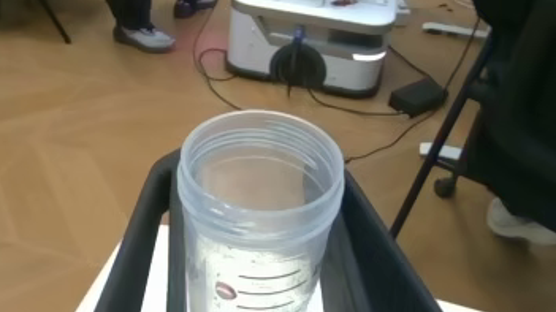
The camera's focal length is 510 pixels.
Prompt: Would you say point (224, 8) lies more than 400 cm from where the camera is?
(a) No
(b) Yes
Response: a

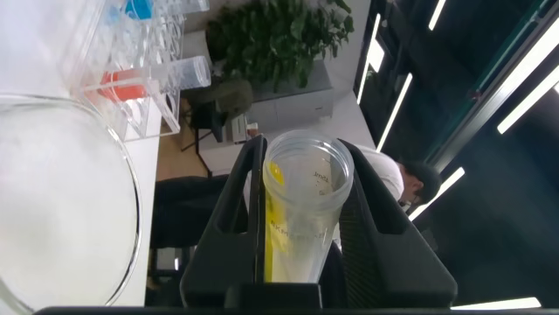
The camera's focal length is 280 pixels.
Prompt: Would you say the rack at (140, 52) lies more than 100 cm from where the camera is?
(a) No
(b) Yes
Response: a

